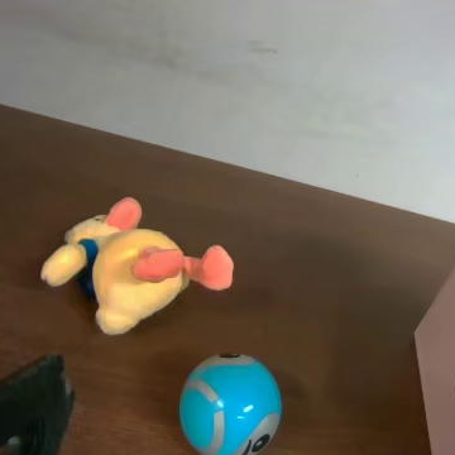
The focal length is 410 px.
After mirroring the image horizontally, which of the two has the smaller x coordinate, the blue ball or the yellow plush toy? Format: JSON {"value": "the blue ball"}
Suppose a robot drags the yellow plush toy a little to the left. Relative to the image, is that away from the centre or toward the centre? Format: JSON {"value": "away from the centre"}
